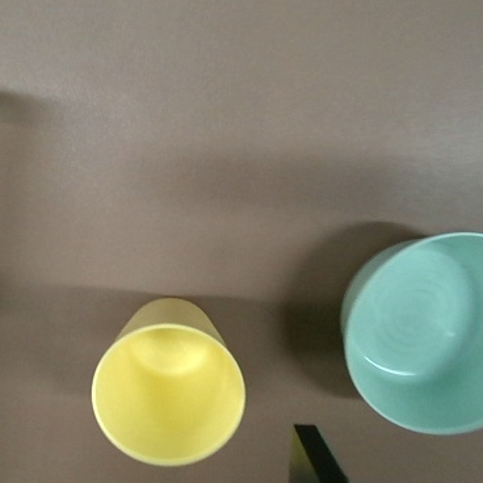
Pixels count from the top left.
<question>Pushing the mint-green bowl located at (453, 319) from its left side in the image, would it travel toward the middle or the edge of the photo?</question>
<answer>the edge</answer>
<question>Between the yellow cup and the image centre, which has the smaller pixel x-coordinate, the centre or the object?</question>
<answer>the object</answer>
